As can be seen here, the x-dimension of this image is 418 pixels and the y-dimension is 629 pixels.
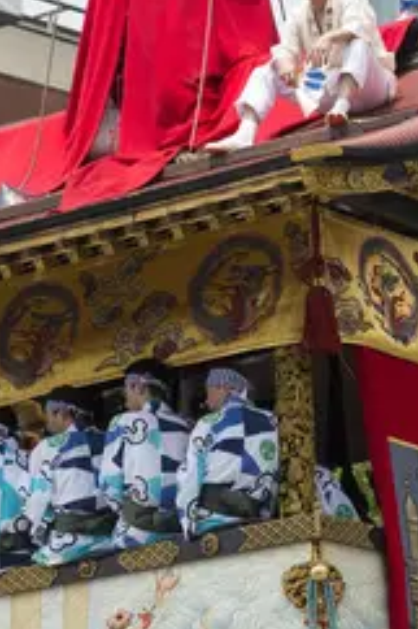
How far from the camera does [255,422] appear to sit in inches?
544

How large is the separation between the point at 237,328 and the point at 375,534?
1.07 metres

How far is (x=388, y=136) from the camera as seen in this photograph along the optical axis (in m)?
13.2

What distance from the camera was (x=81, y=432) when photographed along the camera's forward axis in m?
14.4

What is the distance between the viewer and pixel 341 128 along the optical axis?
13.7m

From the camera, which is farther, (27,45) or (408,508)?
(27,45)

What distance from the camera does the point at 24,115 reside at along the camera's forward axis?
32697 millimetres

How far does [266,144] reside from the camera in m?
13.7

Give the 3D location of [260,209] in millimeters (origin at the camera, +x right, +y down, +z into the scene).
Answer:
(209, -423, 13572)

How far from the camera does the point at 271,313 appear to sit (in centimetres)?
1398

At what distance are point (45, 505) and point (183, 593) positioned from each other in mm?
1005

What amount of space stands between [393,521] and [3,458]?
6.32 feet

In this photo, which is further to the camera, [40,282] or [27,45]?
[27,45]

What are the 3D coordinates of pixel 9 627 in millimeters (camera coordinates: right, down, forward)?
(-851, 1330, 14247)

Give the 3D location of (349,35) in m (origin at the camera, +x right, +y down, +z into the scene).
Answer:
(0.59, -1.17, 14.12)

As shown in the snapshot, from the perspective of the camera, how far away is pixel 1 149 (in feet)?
51.5

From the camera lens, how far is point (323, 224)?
45.5 ft

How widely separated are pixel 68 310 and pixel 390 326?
1520mm

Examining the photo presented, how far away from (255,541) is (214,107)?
2312 millimetres

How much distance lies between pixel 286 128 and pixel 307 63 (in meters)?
0.32

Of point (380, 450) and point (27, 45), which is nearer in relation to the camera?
point (380, 450)
